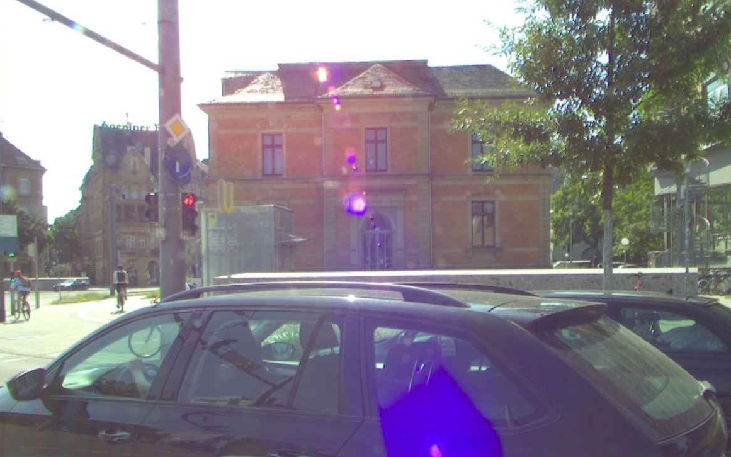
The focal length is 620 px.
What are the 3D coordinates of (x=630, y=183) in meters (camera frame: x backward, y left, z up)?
(-7.53, -3.25, 0.53)

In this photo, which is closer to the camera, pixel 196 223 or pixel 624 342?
pixel 624 342

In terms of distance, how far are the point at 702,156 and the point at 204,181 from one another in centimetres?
3215

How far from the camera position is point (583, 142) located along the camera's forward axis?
22.8ft

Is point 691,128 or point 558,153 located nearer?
point 691,128

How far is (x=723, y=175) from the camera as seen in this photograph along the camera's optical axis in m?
31.8

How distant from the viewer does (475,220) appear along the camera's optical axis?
41082 millimetres

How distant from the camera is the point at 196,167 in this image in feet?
40.2

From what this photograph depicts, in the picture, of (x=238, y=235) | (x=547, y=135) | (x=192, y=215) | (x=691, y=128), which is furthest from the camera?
(x=238, y=235)

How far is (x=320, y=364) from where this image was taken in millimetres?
3453

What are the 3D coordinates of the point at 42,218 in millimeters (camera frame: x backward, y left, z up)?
(-77435, 39454, 1003)

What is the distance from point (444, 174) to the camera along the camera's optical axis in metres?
36.2

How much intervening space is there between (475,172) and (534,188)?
3537 millimetres

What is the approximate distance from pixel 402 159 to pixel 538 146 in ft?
90.6

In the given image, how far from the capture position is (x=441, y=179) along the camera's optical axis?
118 feet

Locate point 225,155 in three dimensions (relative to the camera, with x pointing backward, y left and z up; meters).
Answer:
(-37.35, 8.29, 4.07)

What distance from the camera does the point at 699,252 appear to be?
3057cm

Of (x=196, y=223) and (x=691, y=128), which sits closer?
(x=691, y=128)

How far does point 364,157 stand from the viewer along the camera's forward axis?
35.9m

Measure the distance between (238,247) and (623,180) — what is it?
21821 millimetres

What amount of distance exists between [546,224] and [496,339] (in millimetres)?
34944

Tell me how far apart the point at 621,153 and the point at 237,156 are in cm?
3194

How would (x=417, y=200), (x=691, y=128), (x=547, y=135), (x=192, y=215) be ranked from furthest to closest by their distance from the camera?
(x=417, y=200), (x=192, y=215), (x=547, y=135), (x=691, y=128)
